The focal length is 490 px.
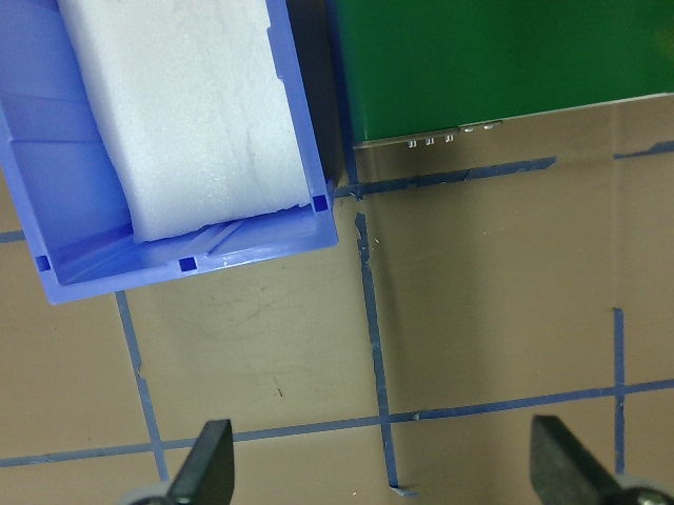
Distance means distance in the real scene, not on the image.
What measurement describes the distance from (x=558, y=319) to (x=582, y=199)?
11.9cm

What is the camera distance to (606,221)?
0.459 metres

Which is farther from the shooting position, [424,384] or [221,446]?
[424,384]

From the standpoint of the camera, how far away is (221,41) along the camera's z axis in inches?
15.54

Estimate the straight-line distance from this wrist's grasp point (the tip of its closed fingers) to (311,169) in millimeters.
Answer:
191

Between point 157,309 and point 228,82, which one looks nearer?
point 228,82

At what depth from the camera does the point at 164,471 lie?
1.713 feet

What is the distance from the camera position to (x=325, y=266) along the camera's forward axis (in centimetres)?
47.0

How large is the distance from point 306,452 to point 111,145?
35.6 cm

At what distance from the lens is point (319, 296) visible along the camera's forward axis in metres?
0.477

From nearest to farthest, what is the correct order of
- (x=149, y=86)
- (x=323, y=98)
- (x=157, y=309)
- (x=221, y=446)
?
(x=221, y=446)
(x=149, y=86)
(x=323, y=98)
(x=157, y=309)

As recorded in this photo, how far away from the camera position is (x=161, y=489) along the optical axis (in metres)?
0.527

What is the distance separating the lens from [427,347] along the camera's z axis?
1.601ft

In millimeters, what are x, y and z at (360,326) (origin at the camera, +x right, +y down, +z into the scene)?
(21, 72, 484)

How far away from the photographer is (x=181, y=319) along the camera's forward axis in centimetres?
48.3

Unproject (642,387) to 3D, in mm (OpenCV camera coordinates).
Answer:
(310, 136, 498)

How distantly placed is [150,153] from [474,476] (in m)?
0.456

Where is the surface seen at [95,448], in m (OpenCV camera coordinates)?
(-0.259, 0.206, 0.516)

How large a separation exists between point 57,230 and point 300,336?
23.6 centimetres

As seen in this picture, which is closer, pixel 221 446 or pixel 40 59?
pixel 221 446

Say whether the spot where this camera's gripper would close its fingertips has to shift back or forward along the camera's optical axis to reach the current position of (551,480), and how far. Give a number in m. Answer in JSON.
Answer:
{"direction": "back", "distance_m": 0.030}

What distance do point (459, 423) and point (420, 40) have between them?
37.1 centimetres

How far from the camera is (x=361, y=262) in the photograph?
1.537ft

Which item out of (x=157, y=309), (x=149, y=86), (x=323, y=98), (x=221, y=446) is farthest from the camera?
(x=157, y=309)

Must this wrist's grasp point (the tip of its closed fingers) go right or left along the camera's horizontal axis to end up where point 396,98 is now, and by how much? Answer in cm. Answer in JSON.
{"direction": "right", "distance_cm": 3.0}

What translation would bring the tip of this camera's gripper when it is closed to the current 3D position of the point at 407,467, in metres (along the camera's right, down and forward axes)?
(0.059, 0.169, 0.359)

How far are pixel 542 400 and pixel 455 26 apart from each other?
369 millimetres
